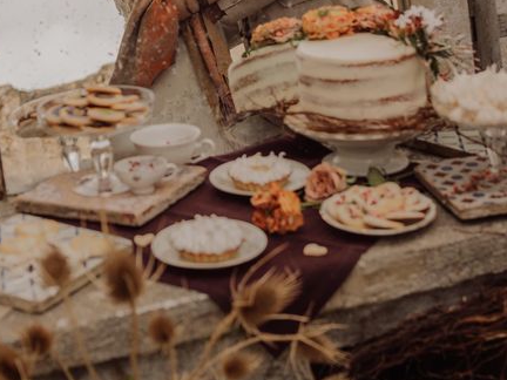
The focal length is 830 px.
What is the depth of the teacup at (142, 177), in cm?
212.9
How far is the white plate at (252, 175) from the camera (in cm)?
222.1
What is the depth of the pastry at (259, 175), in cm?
217.4
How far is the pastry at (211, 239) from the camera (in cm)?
182.2
